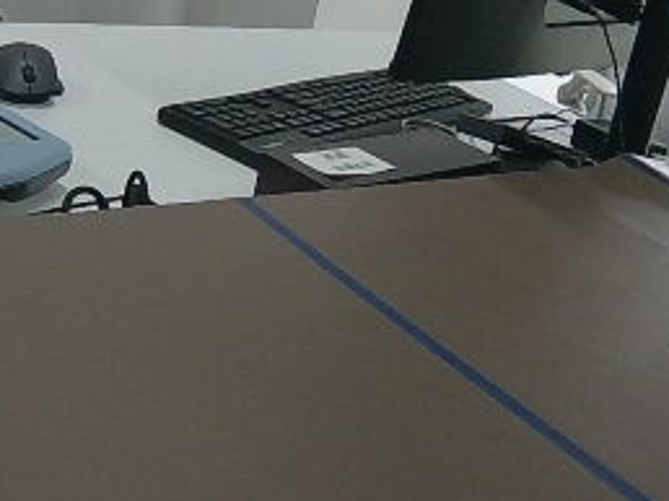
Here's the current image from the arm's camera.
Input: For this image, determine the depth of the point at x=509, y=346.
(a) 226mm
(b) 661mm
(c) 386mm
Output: (b) 661mm
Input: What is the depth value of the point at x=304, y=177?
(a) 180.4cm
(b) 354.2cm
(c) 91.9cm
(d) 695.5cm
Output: (c) 91.9cm
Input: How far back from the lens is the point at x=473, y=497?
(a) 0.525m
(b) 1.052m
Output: (a) 0.525m
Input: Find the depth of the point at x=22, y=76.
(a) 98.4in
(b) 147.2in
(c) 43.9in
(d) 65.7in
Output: (c) 43.9in
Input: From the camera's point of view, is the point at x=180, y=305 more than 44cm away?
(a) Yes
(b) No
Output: (a) Yes
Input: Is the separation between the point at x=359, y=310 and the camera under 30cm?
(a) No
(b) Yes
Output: (a) No
